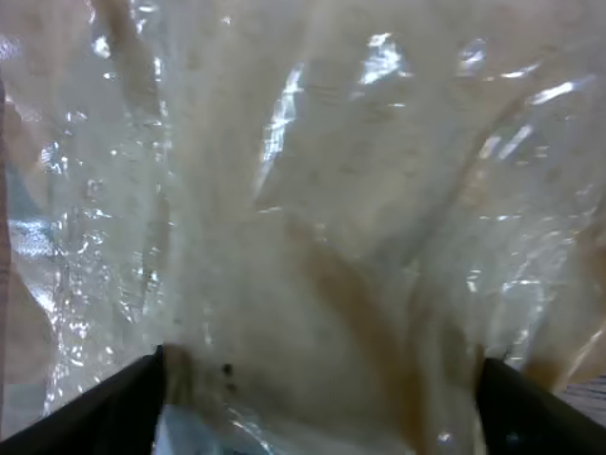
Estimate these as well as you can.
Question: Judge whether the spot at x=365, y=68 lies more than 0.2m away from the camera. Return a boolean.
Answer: false

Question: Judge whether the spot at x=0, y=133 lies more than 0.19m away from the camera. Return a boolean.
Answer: false

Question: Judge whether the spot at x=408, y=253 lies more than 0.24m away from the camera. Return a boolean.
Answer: false

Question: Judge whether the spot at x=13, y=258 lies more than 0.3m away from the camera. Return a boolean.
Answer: false

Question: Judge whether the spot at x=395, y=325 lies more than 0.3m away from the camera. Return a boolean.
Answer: false

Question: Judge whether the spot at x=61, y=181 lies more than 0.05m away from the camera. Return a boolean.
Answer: true

